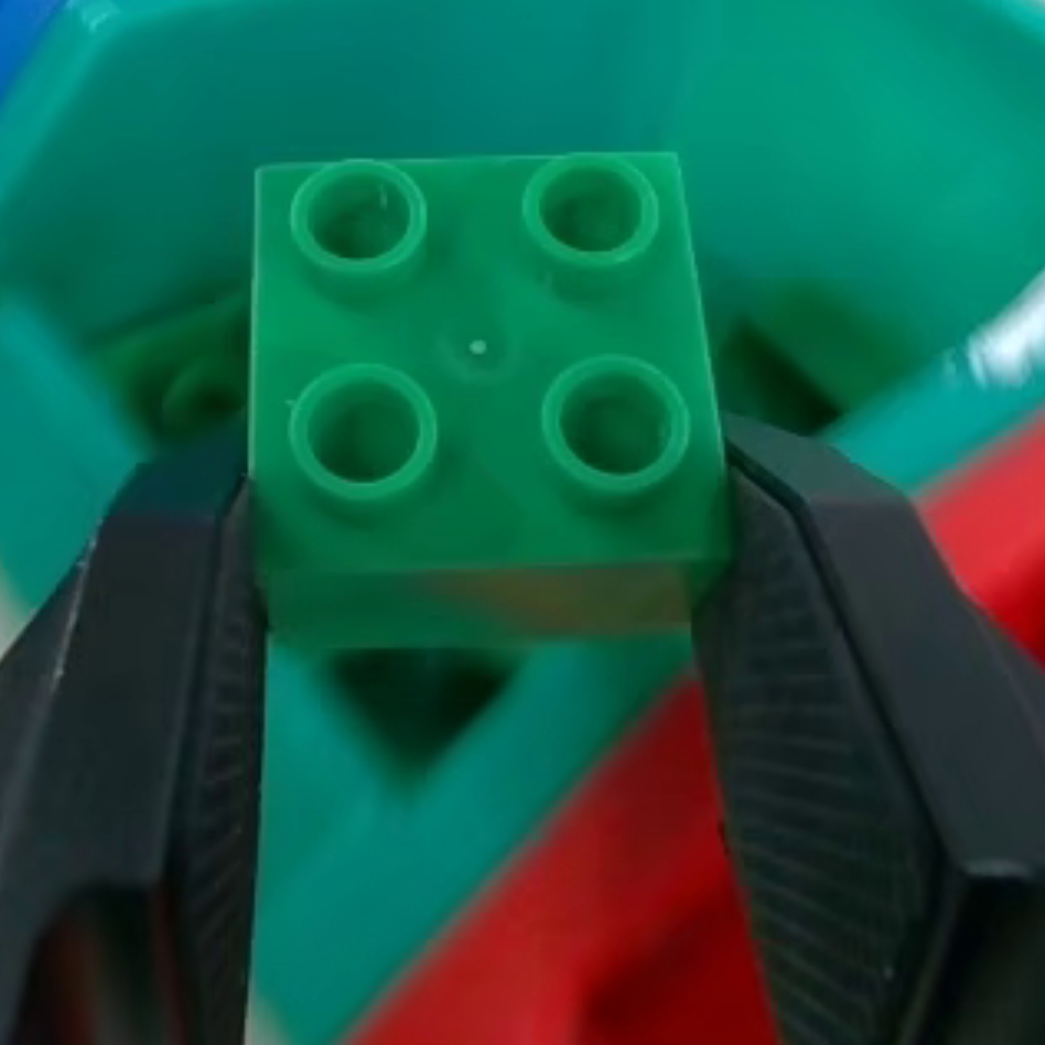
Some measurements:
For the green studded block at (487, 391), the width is 3.3 cm.
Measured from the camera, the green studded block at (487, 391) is 9.3 cm away.
